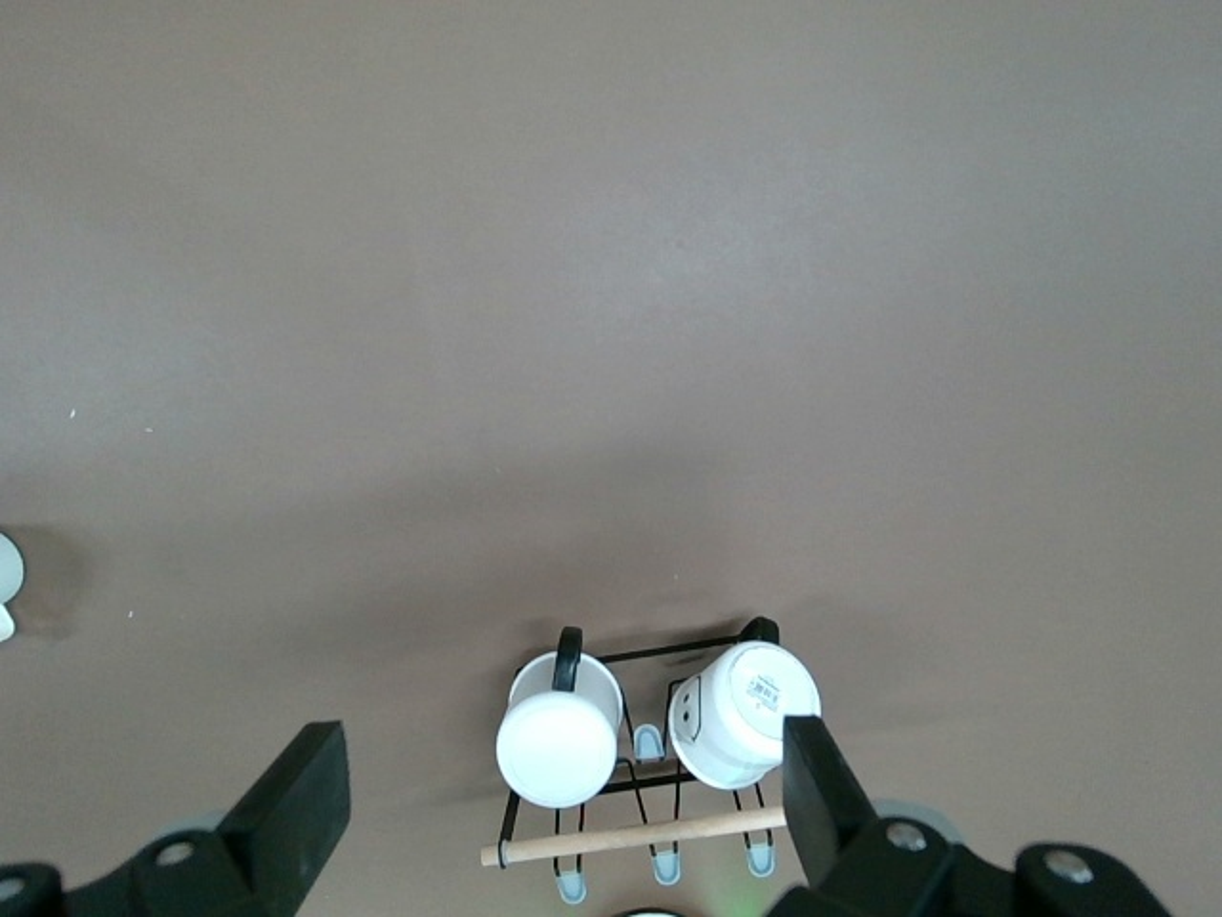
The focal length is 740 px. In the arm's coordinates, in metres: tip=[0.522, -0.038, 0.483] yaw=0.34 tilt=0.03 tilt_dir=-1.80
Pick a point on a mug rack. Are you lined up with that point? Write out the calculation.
Mug rack: at (652, 744)
Spot straight below the gripper: (606, 451)
Offset right in the picture ≈ 0.033 m
Offset up in the picture ≈ -0.201 m
Picture right, in the arm's axes = (cos(yaw), sin(yaw)) = (cos(0.34), sin(0.34)) = (0.943, 0.333)
Picture up, in the arm's axes = (-sin(yaw), cos(yaw)) = (-0.333, 0.943)
Move = offset right × picture right + offset up × picture up = 0.033 × (0.943, 0.333) + (-0.201) × (-0.333, 0.943) = (0.098, -0.179) m
New position = tip + move = (0.522, -0.038) + (0.098, -0.179) = (0.620, -0.217) m
Length of the move = √(0.098² + (-0.179)²) = 0.204 m
Lined up (within 0.02 m)? 0.204 ≥ 0.02, so no
